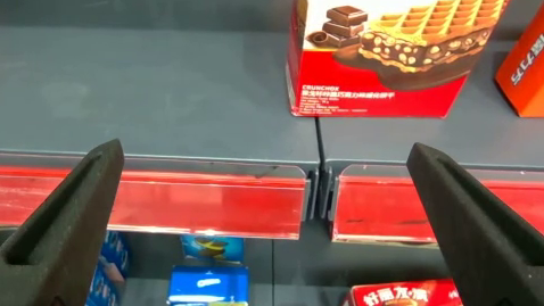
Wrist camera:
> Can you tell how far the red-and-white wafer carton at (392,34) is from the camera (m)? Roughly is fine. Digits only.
0.19
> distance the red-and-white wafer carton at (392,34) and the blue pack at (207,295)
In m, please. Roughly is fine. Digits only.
0.35
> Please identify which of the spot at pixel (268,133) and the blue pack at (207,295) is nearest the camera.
spot at pixel (268,133)
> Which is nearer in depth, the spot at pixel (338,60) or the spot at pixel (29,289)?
spot at pixel (29,289)
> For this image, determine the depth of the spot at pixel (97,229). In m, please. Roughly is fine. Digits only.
0.10
